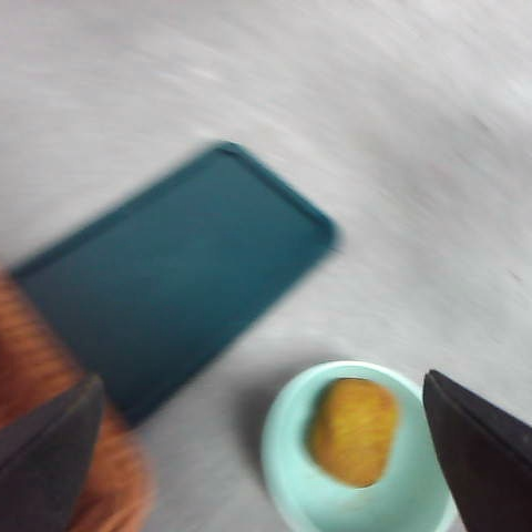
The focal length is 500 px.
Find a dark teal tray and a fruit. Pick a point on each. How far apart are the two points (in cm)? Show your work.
Dark teal tray: at (180, 277), depth ≈ 41.9 cm
Fruit: at (351, 430), depth ≈ 32.9 cm
Difference across the image ≈ 16.1 cm
Depth difference = 41.9 - 32.9 = 9.0 cm
Total distance = √(difference across the image² + depth difference²) = √(16.1² + 9.0²) = 18.4 cm
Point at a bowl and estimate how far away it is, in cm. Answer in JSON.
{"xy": [290, 443], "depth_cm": 36.4}
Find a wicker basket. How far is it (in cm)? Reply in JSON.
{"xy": [2, 388], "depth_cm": 34.9}
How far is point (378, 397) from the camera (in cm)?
33.8
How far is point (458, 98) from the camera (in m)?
0.590
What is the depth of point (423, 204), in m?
0.498
